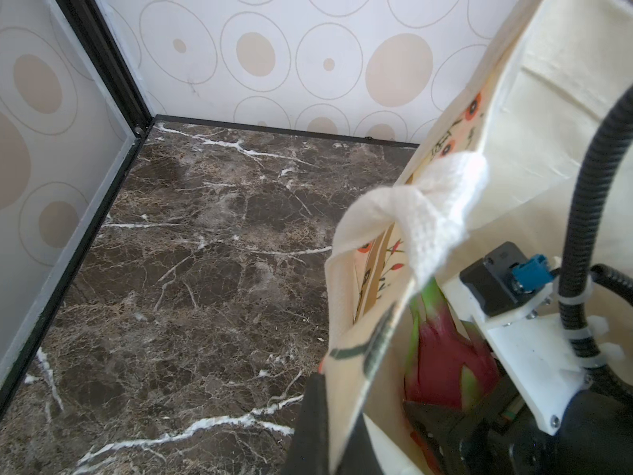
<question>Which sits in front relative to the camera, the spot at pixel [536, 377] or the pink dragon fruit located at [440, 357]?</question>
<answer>spot at pixel [536, 377]</answer>
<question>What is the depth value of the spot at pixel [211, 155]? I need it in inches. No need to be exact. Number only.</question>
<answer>17</answer>
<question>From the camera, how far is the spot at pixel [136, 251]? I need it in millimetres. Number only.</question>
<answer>343</answer>
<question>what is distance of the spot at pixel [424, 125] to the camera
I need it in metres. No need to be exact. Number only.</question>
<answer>0.49</answer>
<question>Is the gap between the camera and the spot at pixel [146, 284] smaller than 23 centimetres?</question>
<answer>No</answer>
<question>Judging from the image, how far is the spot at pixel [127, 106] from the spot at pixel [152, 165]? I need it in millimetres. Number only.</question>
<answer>129</answer>
